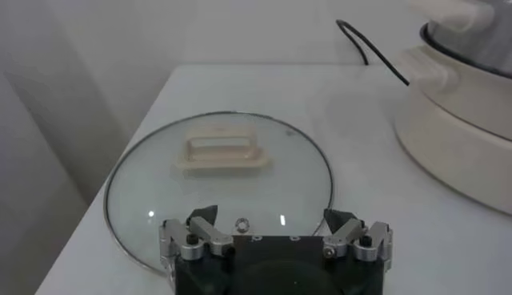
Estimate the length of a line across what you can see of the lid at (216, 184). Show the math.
Physical size ≈ 28.2 cm
Opposite edges: (105, 213), (325, 157)
Size in pixels = sqrt((325 - 105)^2 + (213 - 157)^2) = 227 px
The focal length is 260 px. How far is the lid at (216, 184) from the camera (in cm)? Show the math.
Distance from the camera = focal length * physical size / size in pixels = 260 * 28.2 / 227 = 32.3 cm
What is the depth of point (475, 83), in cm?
26.4
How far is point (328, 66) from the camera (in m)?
0.622
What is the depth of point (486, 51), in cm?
25.4
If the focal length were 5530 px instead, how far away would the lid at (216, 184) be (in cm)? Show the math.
Distance from the camera = focal length * physical size / size in pixels = 5530 * 28.2 / 227 = 687.0 cm
